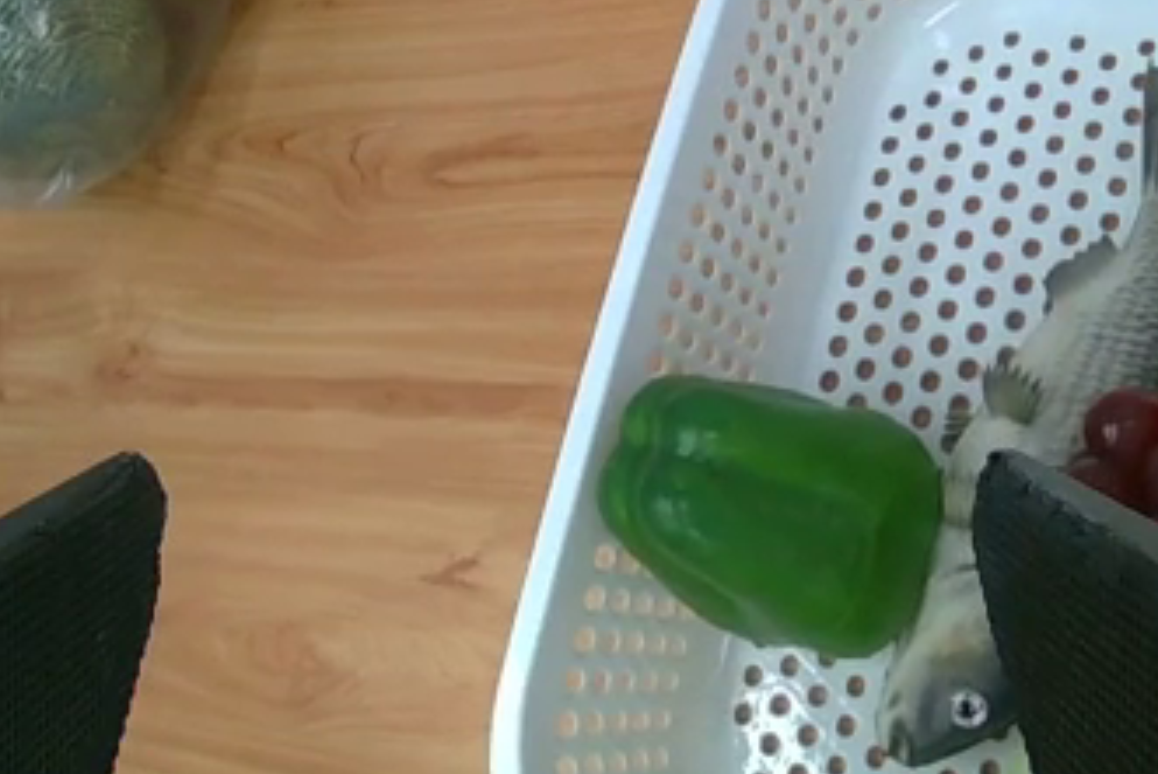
If a scanner moves across this frame left to right, which of the glossy pepper at pixel (785, 513) or the dull grey-green bumpy ball gets scanned earlier?
(A) the glossy pepper (B) the dull grey-green bumpy ball
(B) the dull grey-green bumpy ball
If a photographer sorted just the dull grey-green bumpy ball and the glossy pepper at pixel (785, 513) into near and far layers, would the glossy pepper at pixel (785, 513) go in the foreground or the background?
(A) the background (B) the foreground
(B) the foreground
Is the dull grey-green bumpy ball's center x pixel coordinate greater than the glossy pepper at pixel (785, 513)'s?
(A) no (B) yes
(A) no
Suppose a radar at the camera lens pinged once. Would the echo off the glossy pepper at pixel (785, 513) arrive before the echo off the dull grey-green bumpy ball?
(A) no (B) yes
(B) yes
